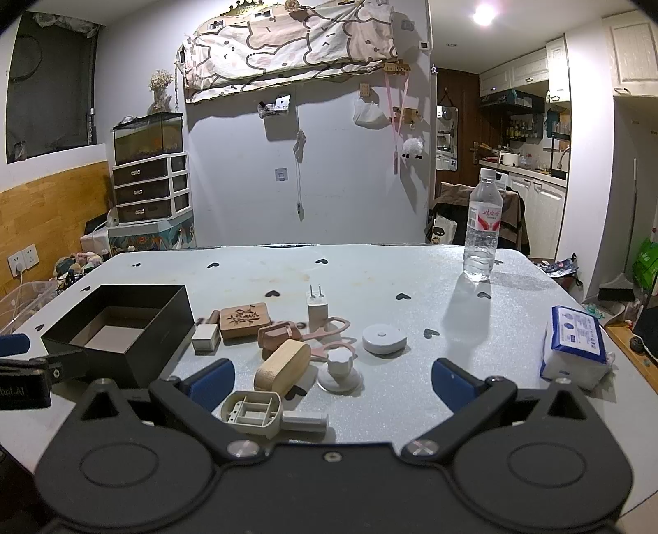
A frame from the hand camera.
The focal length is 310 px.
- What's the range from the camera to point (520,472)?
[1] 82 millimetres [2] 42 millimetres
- [2]
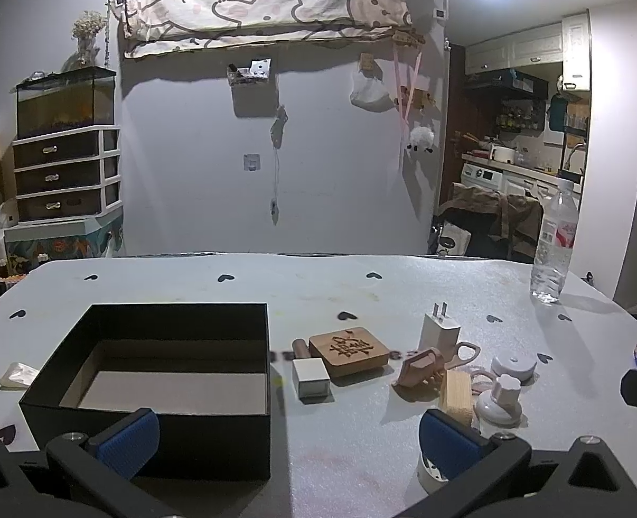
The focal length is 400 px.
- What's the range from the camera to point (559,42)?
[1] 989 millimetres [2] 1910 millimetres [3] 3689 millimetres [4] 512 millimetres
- [2]
